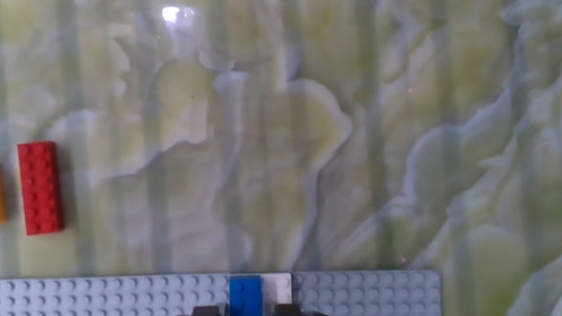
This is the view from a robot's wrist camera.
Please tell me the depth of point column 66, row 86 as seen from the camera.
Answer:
27.0 cm
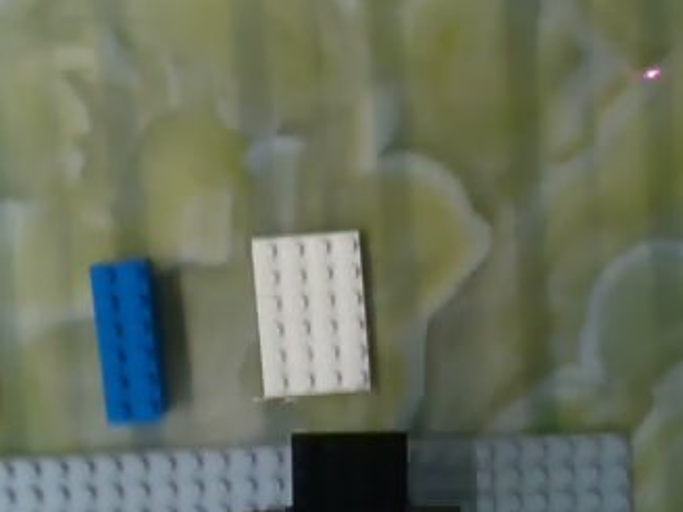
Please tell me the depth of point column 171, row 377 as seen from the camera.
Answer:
28.5 cm
